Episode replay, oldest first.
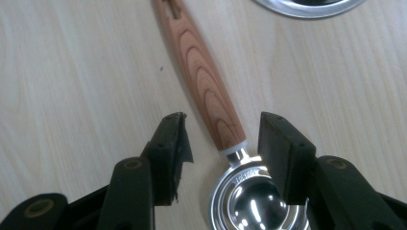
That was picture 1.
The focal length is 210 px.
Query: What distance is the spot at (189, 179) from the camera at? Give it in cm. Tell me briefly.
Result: That's 15.6 centimeters.
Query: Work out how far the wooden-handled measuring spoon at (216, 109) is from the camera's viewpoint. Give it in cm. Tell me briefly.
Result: The camera is 14.1 centimeters from the wooden-handled measuring spoon at (216, 109).
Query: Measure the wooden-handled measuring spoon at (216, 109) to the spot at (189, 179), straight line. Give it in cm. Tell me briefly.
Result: That's roughly 5.7 centimeters.
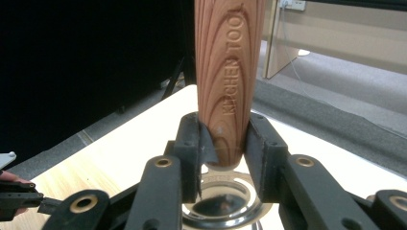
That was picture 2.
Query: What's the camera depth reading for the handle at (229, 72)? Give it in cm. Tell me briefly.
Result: I'd say 7.9 centimeters.
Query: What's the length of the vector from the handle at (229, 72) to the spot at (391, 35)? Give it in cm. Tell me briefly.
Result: Approximately 160.3 centimeters.
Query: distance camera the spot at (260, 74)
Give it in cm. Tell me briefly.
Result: I'd estimate 195.0 centimeters.
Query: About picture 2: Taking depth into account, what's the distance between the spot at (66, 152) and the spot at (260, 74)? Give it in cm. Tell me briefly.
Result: The distance is about 168.8 centimeters.
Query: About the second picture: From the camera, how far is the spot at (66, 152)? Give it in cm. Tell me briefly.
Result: Its depth is about 141.1 centimeters.
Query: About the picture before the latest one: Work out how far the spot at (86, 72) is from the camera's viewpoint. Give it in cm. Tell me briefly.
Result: It's roughly 14.8 centimeters from the lens.
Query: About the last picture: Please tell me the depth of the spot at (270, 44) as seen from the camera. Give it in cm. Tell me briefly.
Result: Its depth is about 169.5 centimeters.
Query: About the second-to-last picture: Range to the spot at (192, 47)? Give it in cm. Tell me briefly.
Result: Estimated at 14.1 centimeters.
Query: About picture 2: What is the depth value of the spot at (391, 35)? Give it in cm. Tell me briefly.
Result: The camera is 118.8 centimeters from the spot at (391, 35).
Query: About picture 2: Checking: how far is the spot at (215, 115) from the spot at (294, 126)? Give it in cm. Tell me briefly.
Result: Roughly 150.7 centimeters.
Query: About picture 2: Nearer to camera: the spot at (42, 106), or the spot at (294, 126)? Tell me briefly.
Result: The spot at (42, 106) is nearer.
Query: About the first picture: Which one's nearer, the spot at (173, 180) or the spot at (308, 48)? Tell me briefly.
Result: The spot at (173, 180) is nearer the lens.
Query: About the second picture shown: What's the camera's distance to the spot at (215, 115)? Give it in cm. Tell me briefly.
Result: Approximately 8.7 centimeters.
